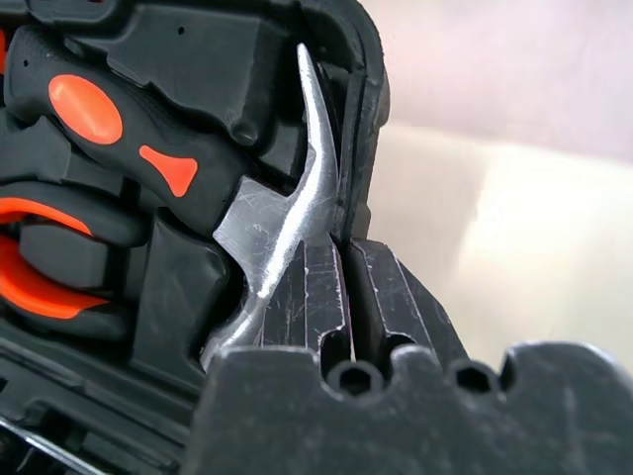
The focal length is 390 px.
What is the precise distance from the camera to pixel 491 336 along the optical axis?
6.53 inches

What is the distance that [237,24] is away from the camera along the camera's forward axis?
113 mm

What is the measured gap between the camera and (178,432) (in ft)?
0.383

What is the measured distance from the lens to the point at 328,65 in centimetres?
11.5

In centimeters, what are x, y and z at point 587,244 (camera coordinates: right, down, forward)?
(12.4, 0.5, 17.8)

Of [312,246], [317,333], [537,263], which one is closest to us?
[317,333]

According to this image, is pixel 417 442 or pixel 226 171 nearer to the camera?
pixel 417 442

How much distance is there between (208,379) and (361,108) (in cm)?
7.9

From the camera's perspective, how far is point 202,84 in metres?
0.116

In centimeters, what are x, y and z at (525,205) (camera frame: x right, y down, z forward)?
(10.3, -1.4, 19.2)

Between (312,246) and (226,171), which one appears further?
(226,171)

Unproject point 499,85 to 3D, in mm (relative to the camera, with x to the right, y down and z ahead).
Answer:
(109, -88, 232)

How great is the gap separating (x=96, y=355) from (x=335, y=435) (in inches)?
4.67

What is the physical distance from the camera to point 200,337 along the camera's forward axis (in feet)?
0.396

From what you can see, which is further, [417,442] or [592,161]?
[592,161]

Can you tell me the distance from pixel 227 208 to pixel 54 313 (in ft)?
0.247

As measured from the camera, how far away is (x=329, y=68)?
0.378 feet

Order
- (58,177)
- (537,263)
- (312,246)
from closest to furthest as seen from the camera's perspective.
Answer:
(312,246)
(58,177)
(537,263)

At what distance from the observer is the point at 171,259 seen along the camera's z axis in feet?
0.399

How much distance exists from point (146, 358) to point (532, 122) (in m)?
0.220

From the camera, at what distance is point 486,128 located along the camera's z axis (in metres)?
0.219

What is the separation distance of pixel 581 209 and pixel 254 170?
160 millimetres

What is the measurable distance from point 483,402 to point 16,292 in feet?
0.552
